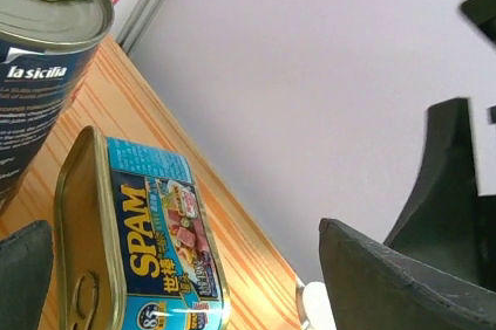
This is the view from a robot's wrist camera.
- the Spam tin at x=144, y=294 from gripper fingertips (inches): 1.1
